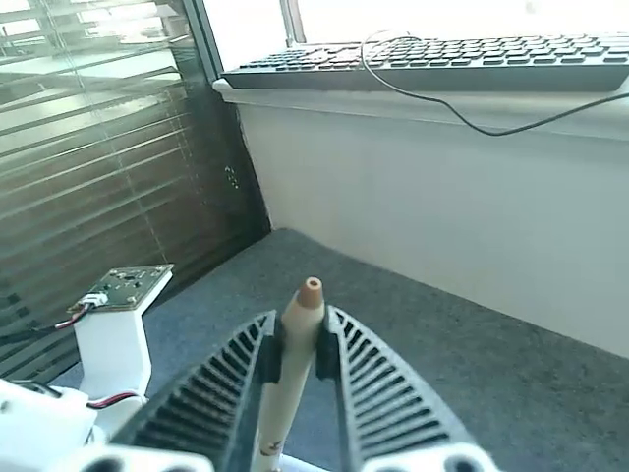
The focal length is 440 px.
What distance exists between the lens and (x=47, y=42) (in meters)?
0.553

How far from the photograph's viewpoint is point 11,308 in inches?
23.51

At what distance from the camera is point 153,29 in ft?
2.100

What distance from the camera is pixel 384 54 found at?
18.57 inches

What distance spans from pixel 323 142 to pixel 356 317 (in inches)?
9.44

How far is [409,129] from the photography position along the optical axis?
49.4 cm

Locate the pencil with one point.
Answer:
(294, 383)

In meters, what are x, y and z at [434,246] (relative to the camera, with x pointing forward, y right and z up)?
(0.556, 0.137, -0.012)

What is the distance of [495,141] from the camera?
0.427 meters

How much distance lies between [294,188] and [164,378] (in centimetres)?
33.6

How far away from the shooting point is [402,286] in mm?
604

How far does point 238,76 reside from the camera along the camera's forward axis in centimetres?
57.6

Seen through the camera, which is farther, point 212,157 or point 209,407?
point 212,157

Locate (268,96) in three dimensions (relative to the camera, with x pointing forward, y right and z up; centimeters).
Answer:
(59.4, -7.6, 18.7)

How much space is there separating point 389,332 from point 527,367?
15.3cm

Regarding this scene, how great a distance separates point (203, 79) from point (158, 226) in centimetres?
24.6

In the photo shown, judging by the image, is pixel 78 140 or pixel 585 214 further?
pixel 78 140

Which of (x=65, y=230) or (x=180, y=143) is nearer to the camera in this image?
(x=65, y=230)
